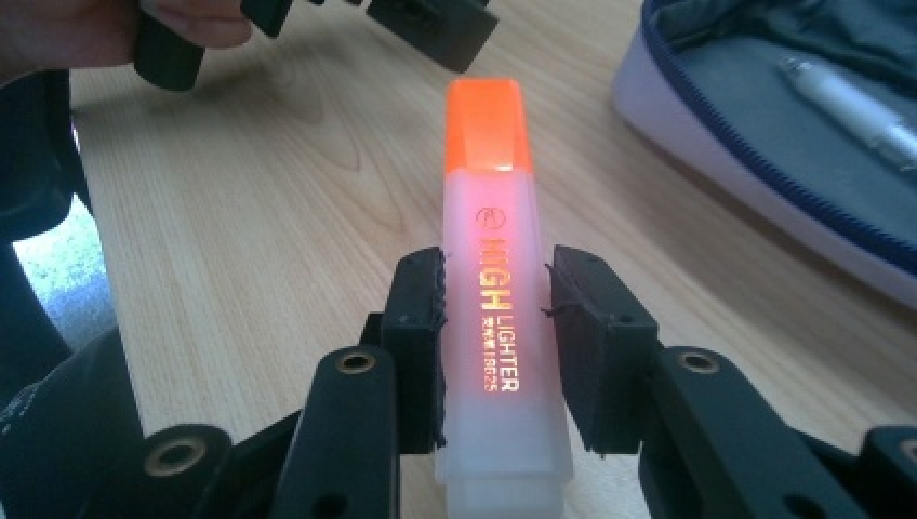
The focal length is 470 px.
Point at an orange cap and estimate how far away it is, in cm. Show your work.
Location: (485, 113)
Edge pixels: (446, 125), (524, 125)
Span in pixels = 524 - 446 = 78 px
Physical span ~ 2.2 cm
Distance = focal length * physical span / span in pixels = 470 * 2.2 / 78 = 13.3 cm
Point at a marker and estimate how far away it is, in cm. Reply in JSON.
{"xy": [874, 124], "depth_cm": 16.7}
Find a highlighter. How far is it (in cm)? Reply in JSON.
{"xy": [504, 463], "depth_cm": 7.8}
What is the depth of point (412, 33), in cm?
16.0
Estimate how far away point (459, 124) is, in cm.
13.3
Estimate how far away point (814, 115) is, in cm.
18.0
